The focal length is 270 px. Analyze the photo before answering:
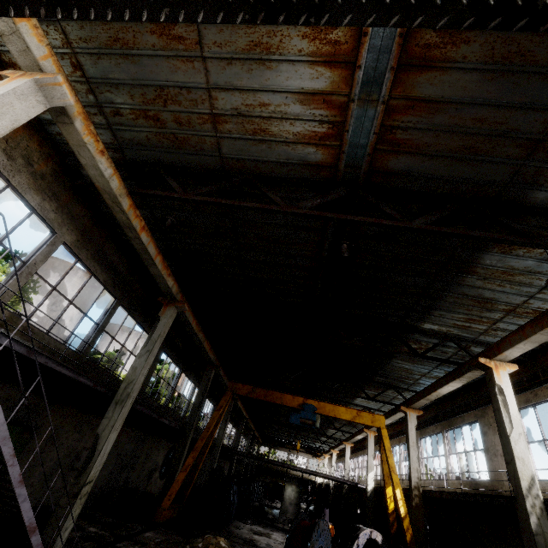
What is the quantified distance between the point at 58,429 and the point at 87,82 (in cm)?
1165

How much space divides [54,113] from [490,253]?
1165 cm

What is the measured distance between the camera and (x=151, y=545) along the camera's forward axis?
9.80m

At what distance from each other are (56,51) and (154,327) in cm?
853

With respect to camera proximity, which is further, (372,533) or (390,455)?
(390,455)

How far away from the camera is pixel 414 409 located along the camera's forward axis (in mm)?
15977

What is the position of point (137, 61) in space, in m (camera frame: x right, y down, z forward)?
(-3.08, -4.80, 6.19)

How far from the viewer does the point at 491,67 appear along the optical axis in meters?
5.02

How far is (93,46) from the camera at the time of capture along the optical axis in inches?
241

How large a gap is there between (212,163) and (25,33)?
419cm

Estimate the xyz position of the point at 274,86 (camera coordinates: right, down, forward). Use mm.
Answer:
(9, -4145, 6043)

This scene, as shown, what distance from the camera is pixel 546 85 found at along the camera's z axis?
5.03 meters

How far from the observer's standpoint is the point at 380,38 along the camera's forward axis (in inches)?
200

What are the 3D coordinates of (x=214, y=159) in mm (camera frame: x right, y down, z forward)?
(-1696, -3258, 7809)

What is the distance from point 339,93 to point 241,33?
2294 millimetres

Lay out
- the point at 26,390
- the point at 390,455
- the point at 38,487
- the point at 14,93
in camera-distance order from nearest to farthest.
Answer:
the point at 14,93, the point at 26,390, the point at 38,487, the point at 390,455

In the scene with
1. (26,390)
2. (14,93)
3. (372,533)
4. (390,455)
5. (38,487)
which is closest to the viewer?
(14,93)

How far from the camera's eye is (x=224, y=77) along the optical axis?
240 inches

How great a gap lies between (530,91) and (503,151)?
1193mm

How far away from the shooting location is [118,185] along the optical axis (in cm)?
724

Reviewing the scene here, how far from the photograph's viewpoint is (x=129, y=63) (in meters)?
6.26

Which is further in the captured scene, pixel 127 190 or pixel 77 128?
pixel 127 190

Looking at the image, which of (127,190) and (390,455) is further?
(390,455)
